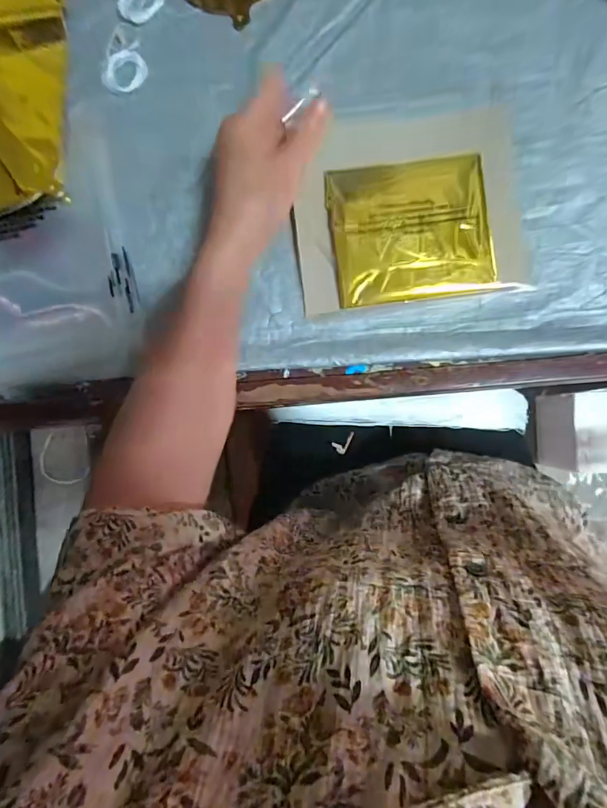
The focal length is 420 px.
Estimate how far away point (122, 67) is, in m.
0.394
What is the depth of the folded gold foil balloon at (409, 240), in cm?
36.2
